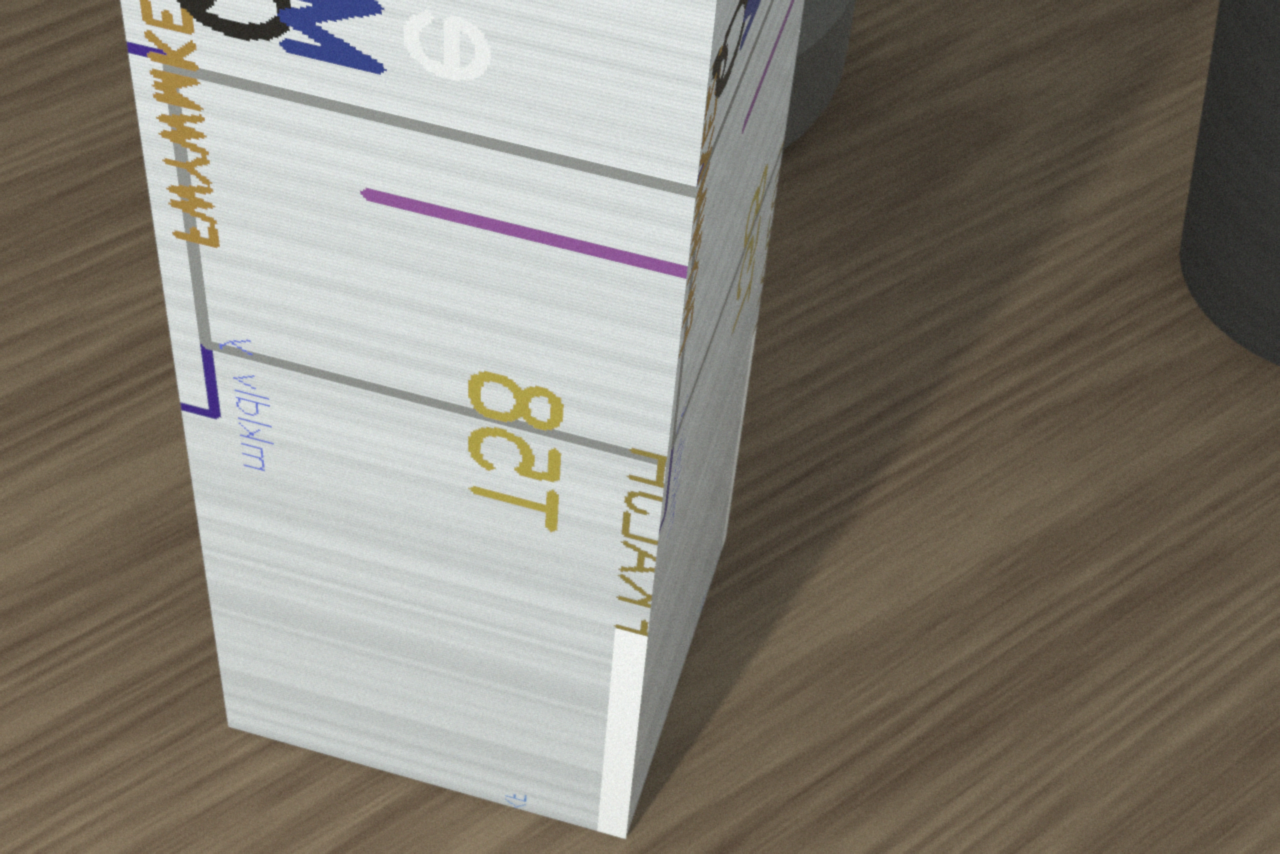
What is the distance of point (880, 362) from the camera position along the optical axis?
460 mm

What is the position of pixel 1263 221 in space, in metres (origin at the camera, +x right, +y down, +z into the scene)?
(0.127, -0.042, 0.440)

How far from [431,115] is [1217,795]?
0.689 ft

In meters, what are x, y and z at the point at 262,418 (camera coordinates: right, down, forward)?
(-0.056, -0.001, 0.321)

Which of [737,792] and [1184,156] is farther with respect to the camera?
[1184,156]

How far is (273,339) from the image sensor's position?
30.7 centimetres

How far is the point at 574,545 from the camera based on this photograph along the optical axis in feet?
1.057

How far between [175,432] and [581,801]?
121 mm

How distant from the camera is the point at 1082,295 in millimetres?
477

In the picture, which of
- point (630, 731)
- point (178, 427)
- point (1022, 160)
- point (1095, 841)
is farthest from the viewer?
point (1022, 160)

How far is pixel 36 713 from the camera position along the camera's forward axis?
0.390 meters

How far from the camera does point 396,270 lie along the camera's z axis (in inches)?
11.39

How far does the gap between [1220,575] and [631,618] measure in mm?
150

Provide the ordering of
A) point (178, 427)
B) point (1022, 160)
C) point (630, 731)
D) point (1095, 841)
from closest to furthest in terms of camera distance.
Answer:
point (630, 731) → point (1095, 841) → point (178, 427) → point (1022, 160)

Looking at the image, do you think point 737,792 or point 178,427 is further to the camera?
point 178,427

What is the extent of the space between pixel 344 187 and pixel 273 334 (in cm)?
3.4

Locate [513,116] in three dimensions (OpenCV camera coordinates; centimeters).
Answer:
(-1.5, -3.8, 26.3)

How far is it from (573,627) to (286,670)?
0.199 ft

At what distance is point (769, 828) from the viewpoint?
0.384 meters

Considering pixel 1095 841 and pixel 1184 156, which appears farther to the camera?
pixel 1184 156

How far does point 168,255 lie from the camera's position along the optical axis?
0.300 metres

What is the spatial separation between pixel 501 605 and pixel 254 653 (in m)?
0.055

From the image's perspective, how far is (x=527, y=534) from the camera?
1.061 feet
